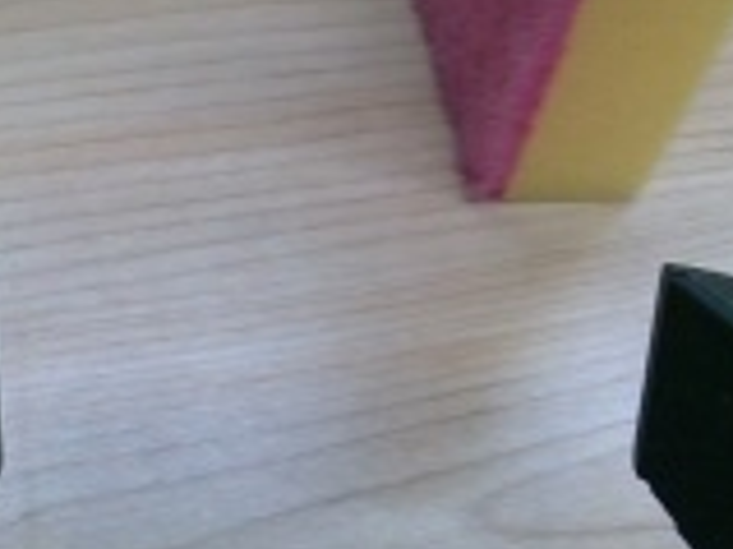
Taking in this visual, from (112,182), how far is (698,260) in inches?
4.01

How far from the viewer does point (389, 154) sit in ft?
0.601

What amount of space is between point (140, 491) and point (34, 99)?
78 mm

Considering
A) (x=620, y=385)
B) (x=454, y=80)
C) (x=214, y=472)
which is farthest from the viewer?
(x=454, y=80)

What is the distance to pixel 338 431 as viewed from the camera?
15.1 centimetres

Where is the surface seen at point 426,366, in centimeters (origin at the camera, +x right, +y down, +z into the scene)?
(0.9, 1.4, 16.0)

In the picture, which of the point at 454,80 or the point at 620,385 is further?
the point at 454,80

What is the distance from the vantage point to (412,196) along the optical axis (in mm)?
179

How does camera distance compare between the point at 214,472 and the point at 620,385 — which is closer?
the point at 214,472

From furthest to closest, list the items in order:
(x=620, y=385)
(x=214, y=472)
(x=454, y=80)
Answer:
(x=454, y=80) > (x=620, y=385) > (x=214, y=472)

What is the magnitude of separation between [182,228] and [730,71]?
11.7 cm

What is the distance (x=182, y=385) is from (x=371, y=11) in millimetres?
93

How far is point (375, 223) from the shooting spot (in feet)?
0.571

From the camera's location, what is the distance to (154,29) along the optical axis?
0.192 meters

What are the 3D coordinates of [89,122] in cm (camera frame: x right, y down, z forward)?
(-5.0, -2.8, 17.6)

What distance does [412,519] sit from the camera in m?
0.145

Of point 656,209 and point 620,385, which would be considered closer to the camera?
point 620,385

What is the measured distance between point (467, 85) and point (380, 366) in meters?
0.054

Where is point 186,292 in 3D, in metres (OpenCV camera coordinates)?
(-0.029, 0.003, 0.160)

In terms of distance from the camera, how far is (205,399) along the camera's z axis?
150mm

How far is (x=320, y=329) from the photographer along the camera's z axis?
160 mm

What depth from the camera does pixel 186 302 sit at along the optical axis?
15.8 centimetres
